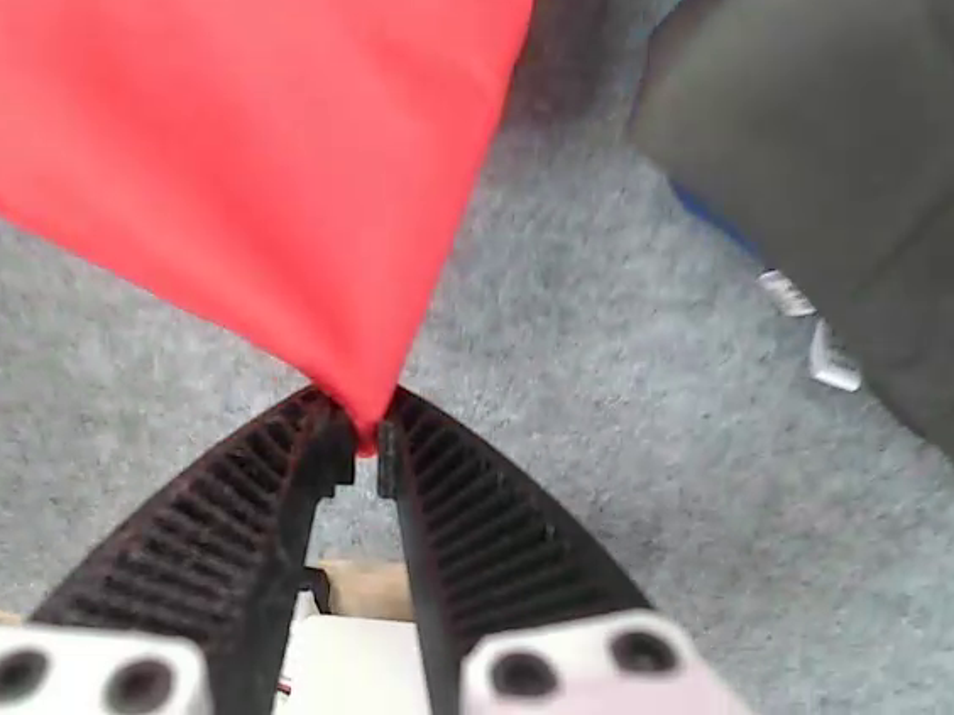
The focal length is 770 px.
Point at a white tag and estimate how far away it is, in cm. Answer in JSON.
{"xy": [836, 369], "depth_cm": 18.4}
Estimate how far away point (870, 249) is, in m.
0.137
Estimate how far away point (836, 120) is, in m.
0.124
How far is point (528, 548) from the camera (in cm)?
9.4
